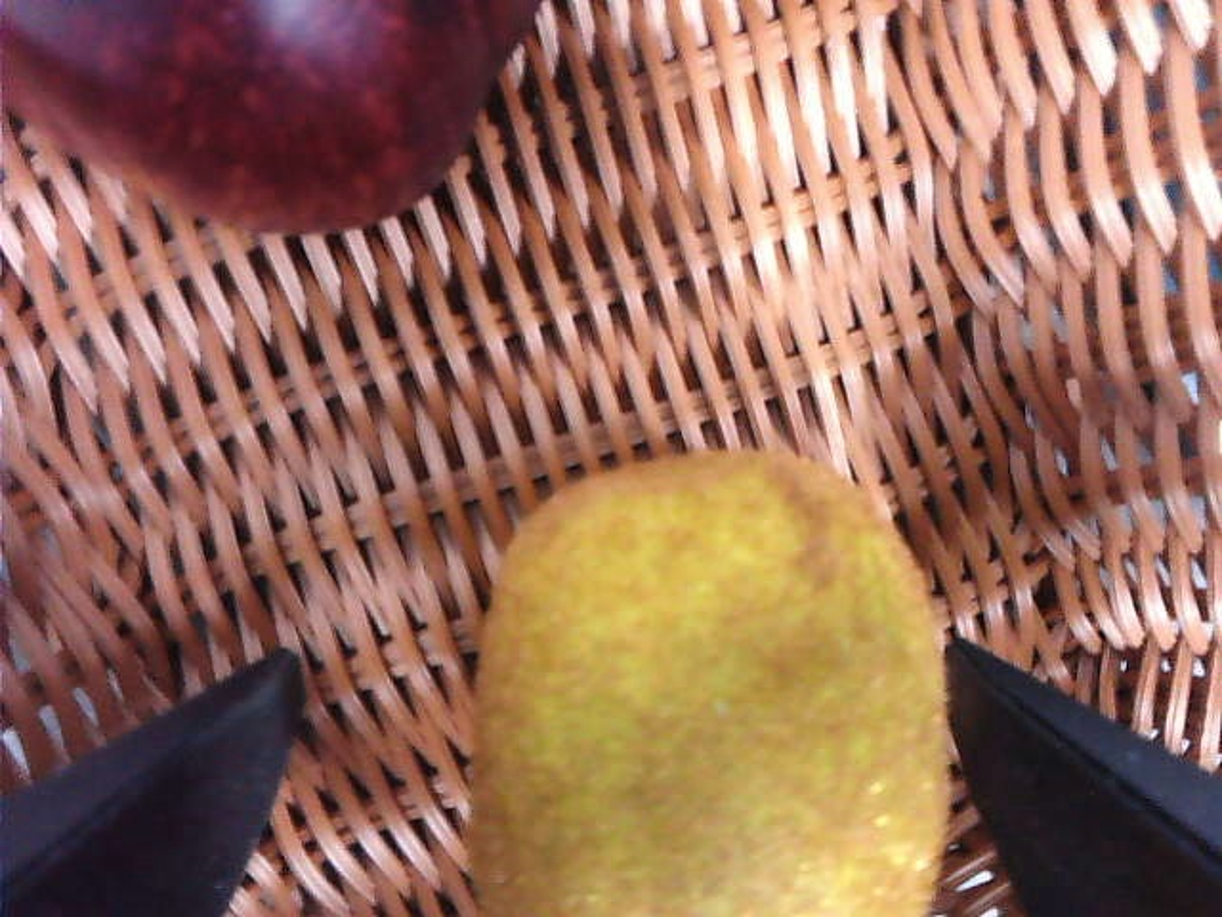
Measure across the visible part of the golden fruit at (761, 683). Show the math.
True size: about 5.3 cm
Edges: (478, 683), (944, 683)
Size in the image = 944 - 478 = 466 px
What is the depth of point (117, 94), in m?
0.080
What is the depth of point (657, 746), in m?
0.089
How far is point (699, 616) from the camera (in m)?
0.089
